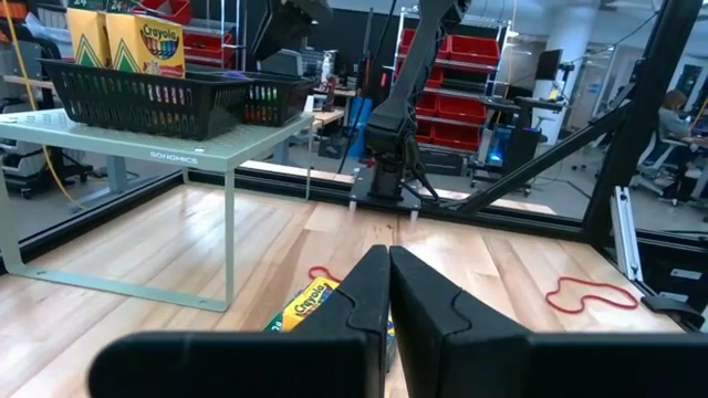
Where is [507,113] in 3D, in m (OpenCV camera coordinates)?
(1.548, -0.916, 3.678)

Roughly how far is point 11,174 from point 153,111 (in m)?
2.718

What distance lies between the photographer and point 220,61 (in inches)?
142.99

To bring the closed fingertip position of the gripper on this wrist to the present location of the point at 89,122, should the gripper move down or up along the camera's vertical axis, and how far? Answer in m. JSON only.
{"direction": "up", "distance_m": 0.092}

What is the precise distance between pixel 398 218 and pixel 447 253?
0.126 m

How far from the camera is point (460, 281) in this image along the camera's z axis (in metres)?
0.447

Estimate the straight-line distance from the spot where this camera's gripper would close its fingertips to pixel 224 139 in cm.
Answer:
28.3

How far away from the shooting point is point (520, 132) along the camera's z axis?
3374 millimetres

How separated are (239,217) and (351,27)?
3.534 m

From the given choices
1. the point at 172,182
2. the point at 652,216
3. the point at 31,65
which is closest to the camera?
the point at 172,182

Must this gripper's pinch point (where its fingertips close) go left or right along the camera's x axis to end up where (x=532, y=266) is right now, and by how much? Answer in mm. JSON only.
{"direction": "right", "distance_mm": 240}

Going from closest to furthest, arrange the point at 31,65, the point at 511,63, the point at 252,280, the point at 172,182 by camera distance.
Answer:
the point at 252,280 → the point at 172,182 → the point at 31,65 → the point at 511,63

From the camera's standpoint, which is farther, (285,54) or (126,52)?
(285,54)

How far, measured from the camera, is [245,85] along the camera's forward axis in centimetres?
38.3

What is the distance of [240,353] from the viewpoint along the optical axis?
35mm

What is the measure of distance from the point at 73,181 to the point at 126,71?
2.872 meters

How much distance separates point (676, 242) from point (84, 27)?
872mm

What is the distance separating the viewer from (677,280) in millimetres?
597

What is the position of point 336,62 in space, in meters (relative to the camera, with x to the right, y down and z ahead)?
(-0.205, -1.421, 3.635)

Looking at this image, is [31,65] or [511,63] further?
[511,63]

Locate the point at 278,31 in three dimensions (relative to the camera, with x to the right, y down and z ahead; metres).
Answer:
(-0.093, -0.202, 0.422)

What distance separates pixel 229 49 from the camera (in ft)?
11.738

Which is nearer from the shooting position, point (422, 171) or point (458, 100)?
point (422, 171)

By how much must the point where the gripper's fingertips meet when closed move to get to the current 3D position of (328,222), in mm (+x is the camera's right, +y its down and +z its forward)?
(-55, 13, 449)

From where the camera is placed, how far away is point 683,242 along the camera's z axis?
0.614m

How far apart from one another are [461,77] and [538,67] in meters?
0.724

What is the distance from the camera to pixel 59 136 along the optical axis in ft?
0.977
